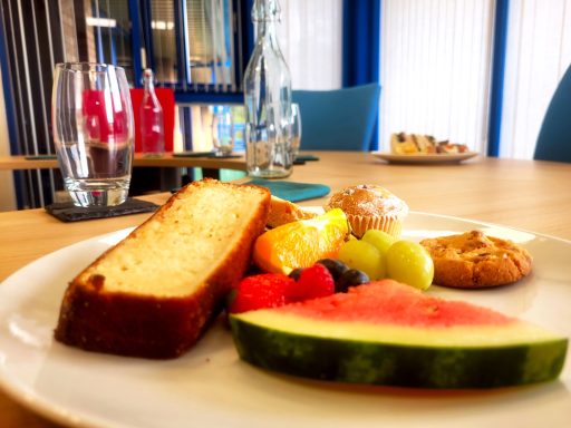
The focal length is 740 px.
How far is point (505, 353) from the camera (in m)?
0.30
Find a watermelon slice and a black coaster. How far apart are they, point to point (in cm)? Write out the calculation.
Watermelon slice: pixel (397, 340), depth ≈ 30.9 cm
Black coaster: pixel (98, 211), depth ≈ 61.3 cm
Gap in the image plane ≈ 20.9 cm
Depth gap = 61.3 - 30.9 = 30.4 cm
Total distance = √(gap in the image plane² + depth gap²) = √(20.9² + 30.4²) = 36.9 cm
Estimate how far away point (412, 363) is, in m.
0.30
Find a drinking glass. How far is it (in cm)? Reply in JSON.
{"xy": [93, 132], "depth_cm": 57.0}
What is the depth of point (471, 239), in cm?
48.3
